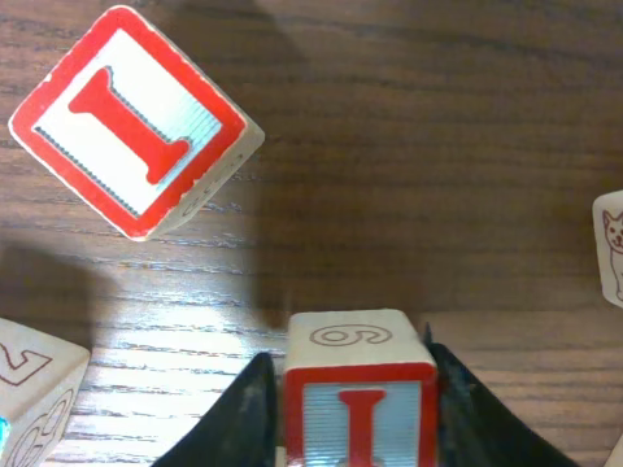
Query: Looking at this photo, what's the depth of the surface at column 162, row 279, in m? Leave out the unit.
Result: 0.108
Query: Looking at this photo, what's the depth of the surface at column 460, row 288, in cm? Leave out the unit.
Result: 11.0
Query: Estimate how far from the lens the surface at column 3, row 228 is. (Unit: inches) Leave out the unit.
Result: 4.2
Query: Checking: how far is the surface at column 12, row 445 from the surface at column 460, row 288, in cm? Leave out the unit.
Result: 10.4
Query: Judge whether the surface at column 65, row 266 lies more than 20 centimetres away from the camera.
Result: No
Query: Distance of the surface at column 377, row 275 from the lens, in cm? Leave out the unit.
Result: 10.9
